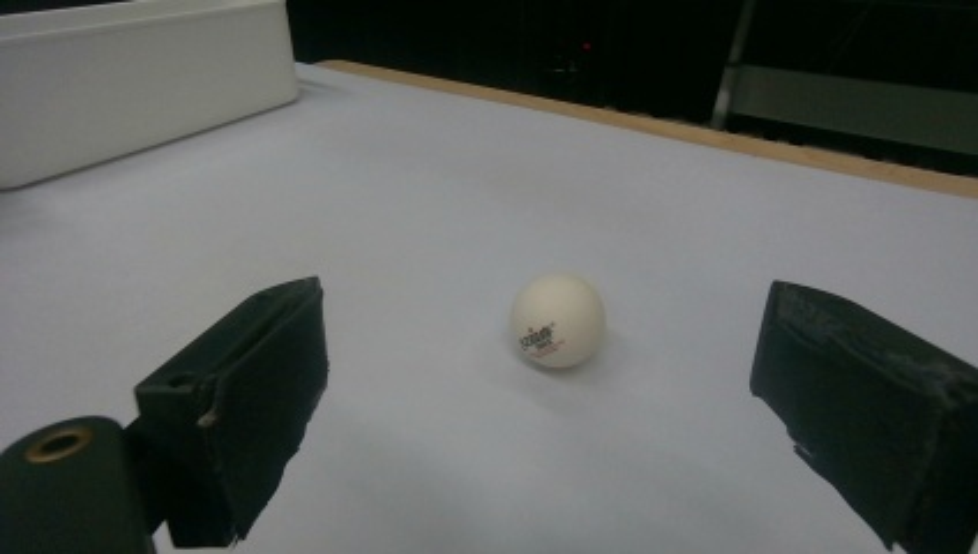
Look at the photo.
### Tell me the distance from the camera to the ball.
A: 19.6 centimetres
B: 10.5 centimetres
A

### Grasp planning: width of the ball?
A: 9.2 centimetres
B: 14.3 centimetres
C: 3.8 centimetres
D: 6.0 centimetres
C

